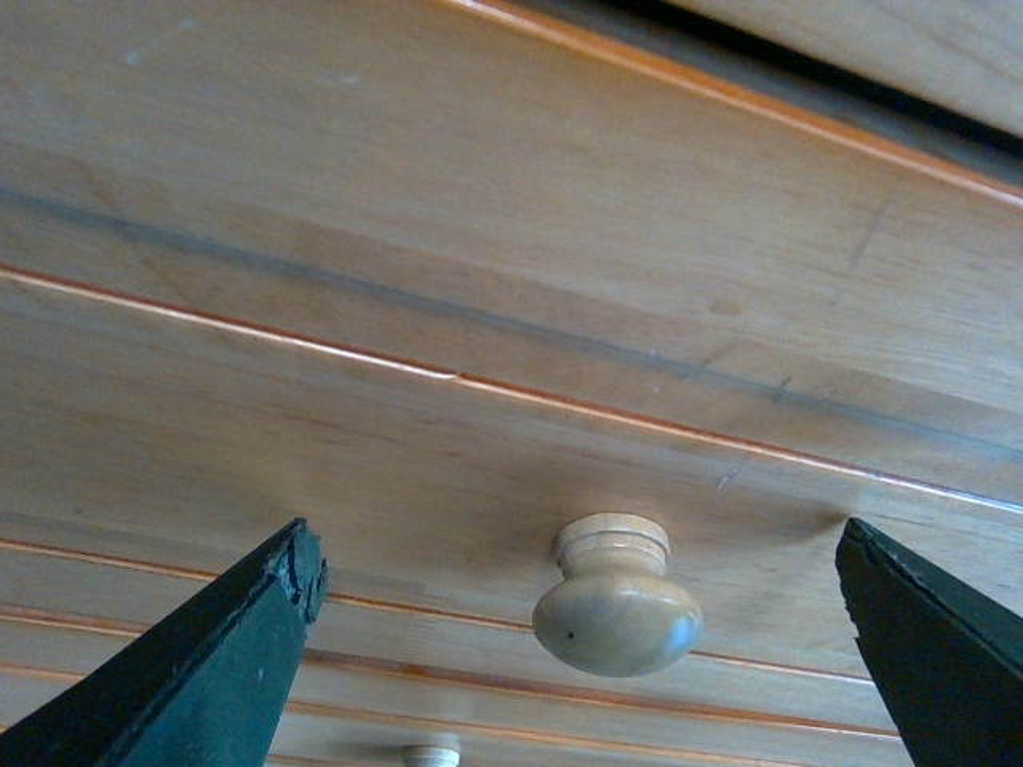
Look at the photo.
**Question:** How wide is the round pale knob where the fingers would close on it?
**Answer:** It measures about 0.021 metres.

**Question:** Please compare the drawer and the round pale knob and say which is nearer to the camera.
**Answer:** The drawer is closer to the camera.

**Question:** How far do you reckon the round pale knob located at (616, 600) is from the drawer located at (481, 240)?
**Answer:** Around 0.053 metres, point to point.

